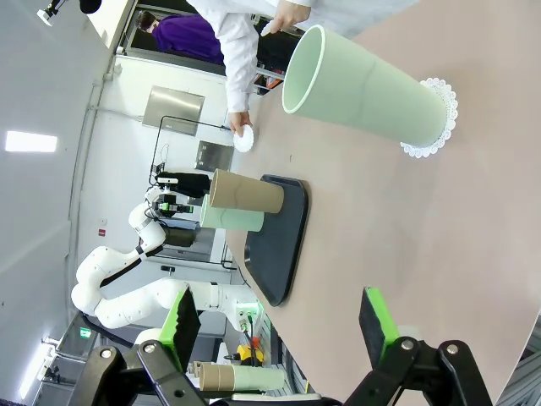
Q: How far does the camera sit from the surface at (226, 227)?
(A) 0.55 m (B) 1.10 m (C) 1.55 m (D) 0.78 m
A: D
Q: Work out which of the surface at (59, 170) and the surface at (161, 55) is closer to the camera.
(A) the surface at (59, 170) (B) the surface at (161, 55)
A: A
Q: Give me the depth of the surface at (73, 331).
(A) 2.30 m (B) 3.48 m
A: B
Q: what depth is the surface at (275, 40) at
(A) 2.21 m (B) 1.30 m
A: A
